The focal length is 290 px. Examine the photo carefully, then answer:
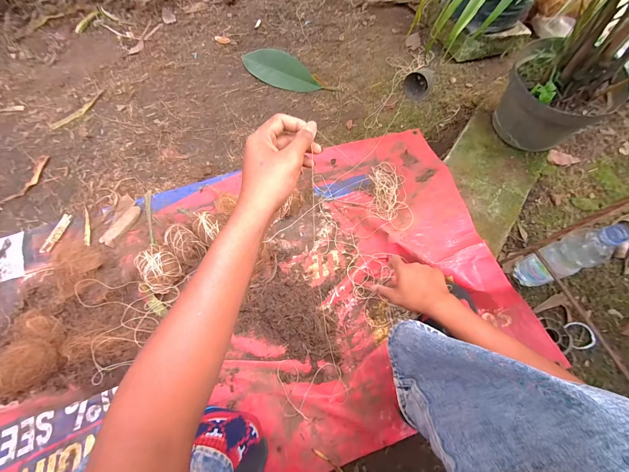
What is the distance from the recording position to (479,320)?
1.481 ft

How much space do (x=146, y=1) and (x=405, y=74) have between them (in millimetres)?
998

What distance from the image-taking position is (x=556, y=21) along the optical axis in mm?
913

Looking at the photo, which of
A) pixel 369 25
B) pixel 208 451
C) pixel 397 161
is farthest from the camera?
pixel 369 25

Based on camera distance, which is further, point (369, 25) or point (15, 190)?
point (369, 25)

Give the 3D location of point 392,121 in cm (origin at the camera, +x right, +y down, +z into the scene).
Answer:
(23.1, -34.0, 85.9)

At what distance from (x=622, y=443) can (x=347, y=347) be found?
503 millimetres

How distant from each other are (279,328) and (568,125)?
2.470 feet

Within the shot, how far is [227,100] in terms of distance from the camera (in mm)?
909

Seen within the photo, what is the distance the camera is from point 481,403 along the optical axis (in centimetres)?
27.1

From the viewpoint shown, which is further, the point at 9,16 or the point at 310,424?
the point at 9,16

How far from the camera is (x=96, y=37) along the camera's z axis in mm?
1014

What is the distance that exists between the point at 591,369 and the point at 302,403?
24.48 inches

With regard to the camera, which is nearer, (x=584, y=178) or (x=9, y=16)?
(x=584, y=178)

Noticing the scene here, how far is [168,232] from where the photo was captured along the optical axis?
650 millimetres

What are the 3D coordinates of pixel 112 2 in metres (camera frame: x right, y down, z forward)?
(-0.749, -0.868, 1.076)

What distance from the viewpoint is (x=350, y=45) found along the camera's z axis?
1.006 meters

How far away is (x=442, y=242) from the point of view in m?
0.636

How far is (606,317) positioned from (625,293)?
87 mm

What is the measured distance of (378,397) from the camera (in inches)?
23.62

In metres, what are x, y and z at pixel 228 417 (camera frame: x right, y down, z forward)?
(-0.153, 0.322, 0.514)

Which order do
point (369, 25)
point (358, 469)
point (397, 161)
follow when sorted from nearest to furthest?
point (358, 469), point (397, 161), point (369, 25)

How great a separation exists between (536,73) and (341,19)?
0.703 metres
